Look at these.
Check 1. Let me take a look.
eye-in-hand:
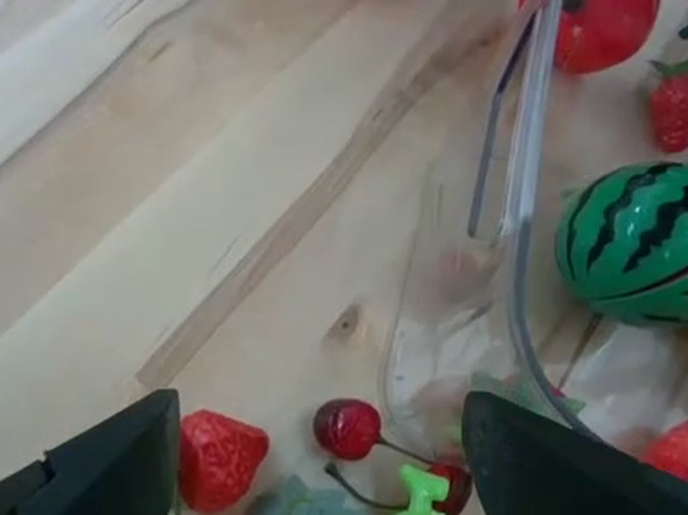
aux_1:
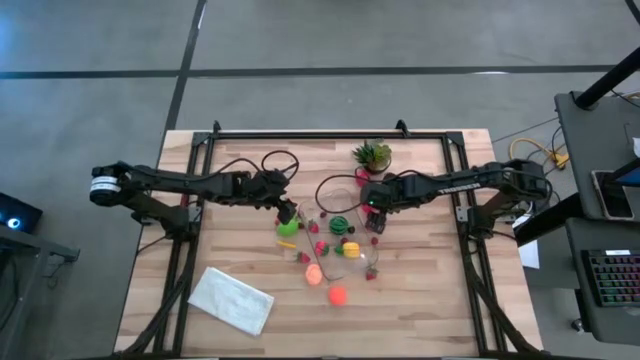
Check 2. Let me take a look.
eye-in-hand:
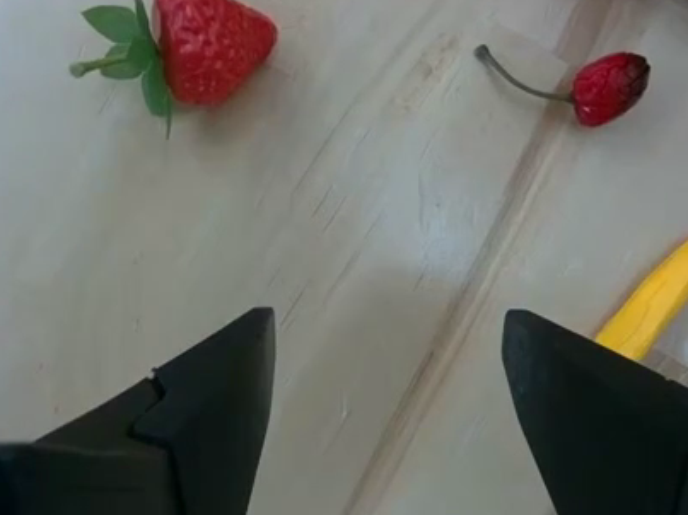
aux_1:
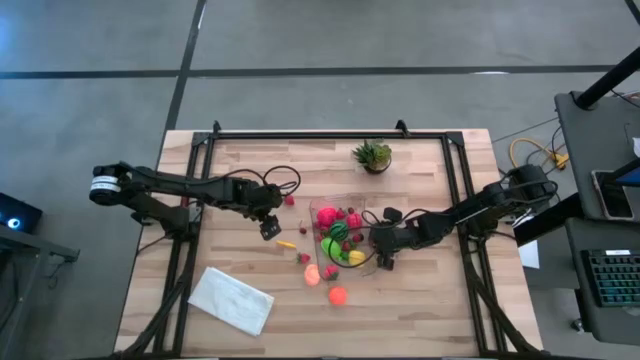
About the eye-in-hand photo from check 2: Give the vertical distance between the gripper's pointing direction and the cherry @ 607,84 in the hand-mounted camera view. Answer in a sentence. The vertical component of the cherry @ 607,84's offset from the gripper axis, in the wrist image, is 4.2 centimetres up.
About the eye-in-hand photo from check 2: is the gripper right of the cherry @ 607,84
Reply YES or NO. NO
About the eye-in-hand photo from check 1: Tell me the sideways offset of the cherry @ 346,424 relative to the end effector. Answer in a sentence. The left/right displacement of the cherry @ 346,424 relative to the tool tip is 1.4 centimetres to the right.
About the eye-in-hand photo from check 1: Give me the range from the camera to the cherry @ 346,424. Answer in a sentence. From where the picture was taken, the cherry @ 346,424 is about 18.8 centimetres away.
